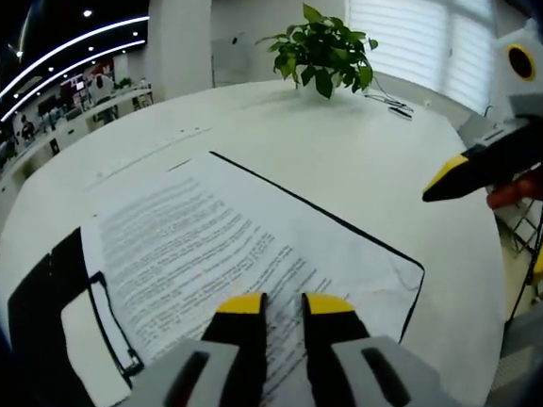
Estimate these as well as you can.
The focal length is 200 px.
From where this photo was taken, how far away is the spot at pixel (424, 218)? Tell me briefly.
The camera is 0.188 metres from the spot at pixel (424, 218).

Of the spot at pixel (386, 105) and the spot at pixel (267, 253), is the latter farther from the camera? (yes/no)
no

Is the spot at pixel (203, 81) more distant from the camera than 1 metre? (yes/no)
yes

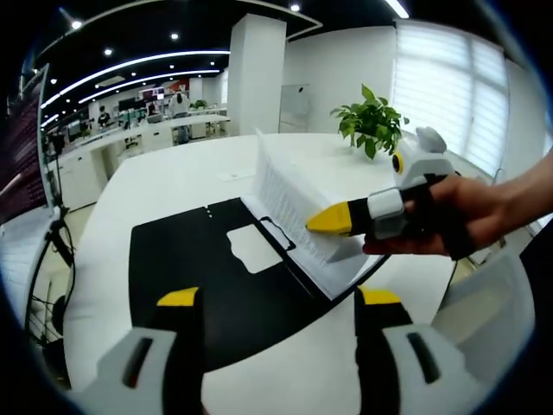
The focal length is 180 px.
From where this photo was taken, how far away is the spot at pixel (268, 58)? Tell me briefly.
The camera is 2.173 metres from the spot at pixel (268, 58).

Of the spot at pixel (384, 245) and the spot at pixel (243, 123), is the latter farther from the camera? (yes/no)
yes

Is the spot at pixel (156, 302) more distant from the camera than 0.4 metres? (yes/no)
no

